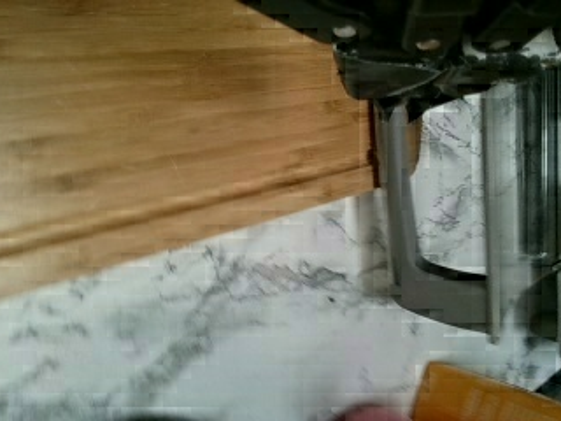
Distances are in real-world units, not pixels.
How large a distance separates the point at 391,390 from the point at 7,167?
27.0cm

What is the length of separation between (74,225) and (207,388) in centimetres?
11.2

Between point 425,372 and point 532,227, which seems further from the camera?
point 532,227

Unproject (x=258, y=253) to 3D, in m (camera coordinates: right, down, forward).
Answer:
(-0.012, 0.023, 0.292)

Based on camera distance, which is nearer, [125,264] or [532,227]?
[125,264]

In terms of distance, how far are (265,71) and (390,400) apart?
231 millimetres

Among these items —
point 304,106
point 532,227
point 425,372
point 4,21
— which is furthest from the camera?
point 532,227

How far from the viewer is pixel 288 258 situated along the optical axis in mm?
304

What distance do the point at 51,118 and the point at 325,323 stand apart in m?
0.189

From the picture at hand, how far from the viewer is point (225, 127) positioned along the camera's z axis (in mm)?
255

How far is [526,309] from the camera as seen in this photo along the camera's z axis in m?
0.453

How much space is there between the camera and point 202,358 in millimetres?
275

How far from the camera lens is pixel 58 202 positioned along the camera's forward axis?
0.215m

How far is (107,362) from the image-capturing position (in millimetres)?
247

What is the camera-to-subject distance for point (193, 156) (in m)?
0.247

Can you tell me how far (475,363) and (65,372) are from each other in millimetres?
307

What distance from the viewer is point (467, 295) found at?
0.946 ft

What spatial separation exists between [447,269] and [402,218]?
0.131ft

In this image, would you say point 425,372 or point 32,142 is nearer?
point 32,142

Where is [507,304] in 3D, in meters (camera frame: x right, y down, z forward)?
(0.122, 0.051, 0.288)

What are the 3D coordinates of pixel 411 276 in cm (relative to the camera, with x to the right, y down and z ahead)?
(7.4, 3.7, 30.4)

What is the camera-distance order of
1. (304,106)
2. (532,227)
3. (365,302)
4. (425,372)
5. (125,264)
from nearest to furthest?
(125,264) → (304,106) → (365,302) → (425,372) → (532,227)

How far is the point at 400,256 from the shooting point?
30.5 centimetres
